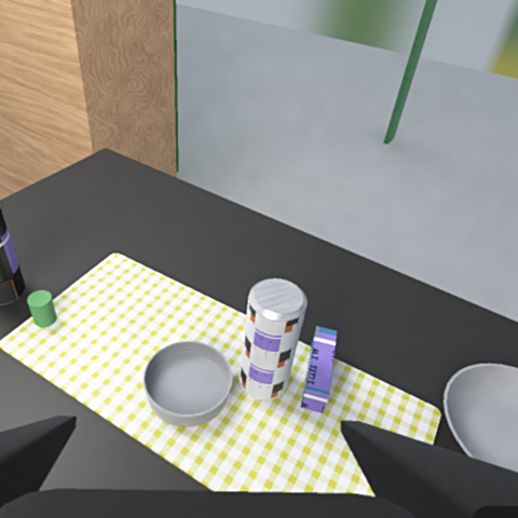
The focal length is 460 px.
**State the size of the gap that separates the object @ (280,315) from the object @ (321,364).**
~1.8 cm

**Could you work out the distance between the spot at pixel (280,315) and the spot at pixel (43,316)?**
~29.4 cm

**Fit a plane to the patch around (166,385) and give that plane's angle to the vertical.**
~90 deg

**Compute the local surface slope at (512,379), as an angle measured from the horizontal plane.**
~45 deg

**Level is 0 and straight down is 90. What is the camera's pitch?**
~40 deg

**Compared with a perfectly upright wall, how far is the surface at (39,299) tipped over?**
~89 deg

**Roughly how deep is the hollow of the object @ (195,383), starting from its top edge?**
~2.0 cm

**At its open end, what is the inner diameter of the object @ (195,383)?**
~8.9 cm

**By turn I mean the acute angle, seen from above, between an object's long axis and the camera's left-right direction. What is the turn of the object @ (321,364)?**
~78 deg

